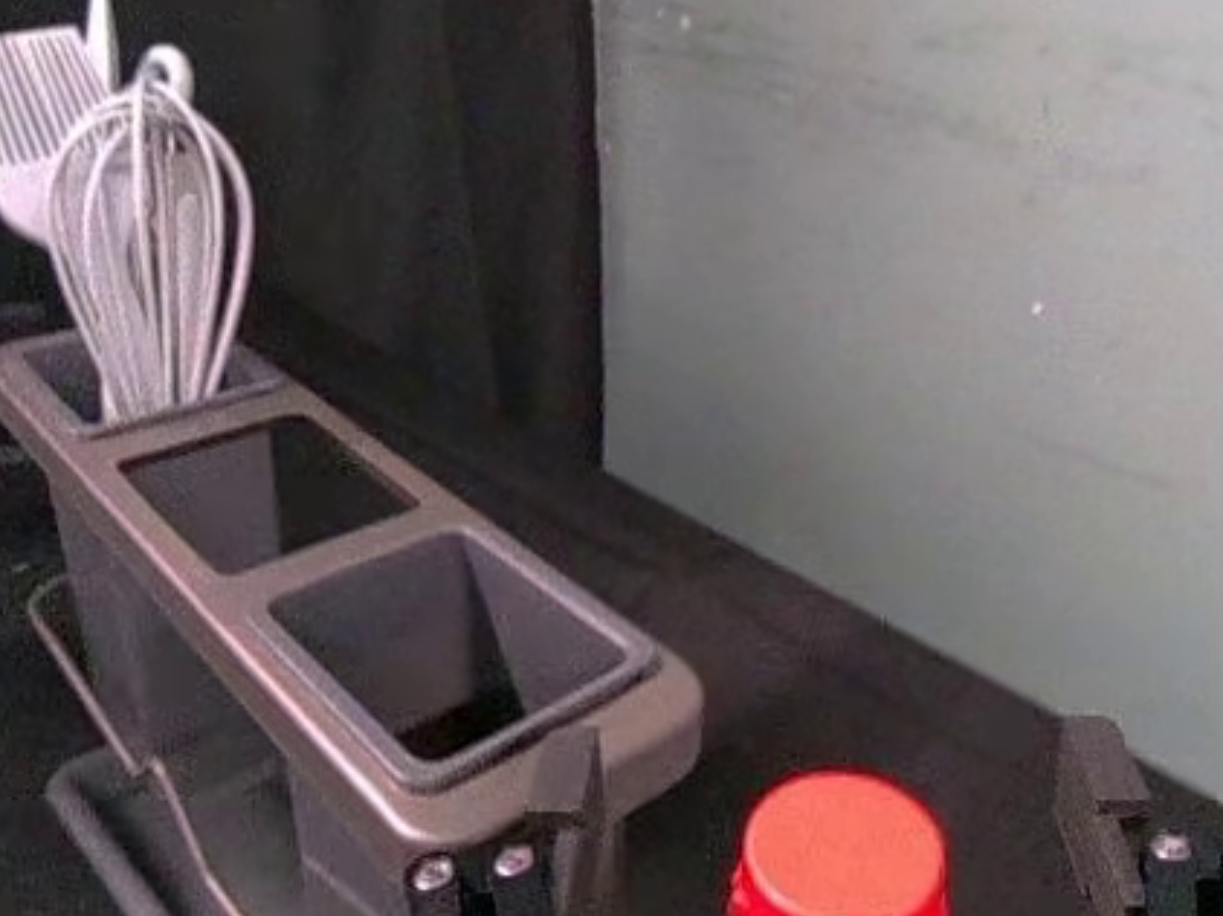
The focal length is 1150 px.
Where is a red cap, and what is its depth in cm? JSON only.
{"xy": [841, 879], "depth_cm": 15.8}
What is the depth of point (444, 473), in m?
0.578
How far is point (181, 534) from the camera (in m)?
0.248
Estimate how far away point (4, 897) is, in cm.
34.0
